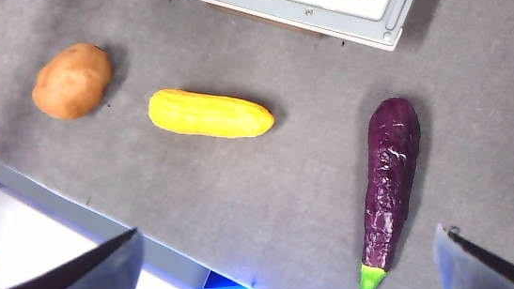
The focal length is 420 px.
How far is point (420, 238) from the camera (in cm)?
36.8
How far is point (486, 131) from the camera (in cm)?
36.2
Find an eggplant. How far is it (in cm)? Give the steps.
Position in the image: (395, 132)
Opposite edges: (386, 274), (396, 97)
Span in the image = sqrt((396 - 386)^2 + (274 - 97)^2) = 177 px
Actual span: about 14.9 cm
Depth = focal length * actual span / span in the image = 420 * 14.9 / 177 = 35.4 cm
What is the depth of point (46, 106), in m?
0.461
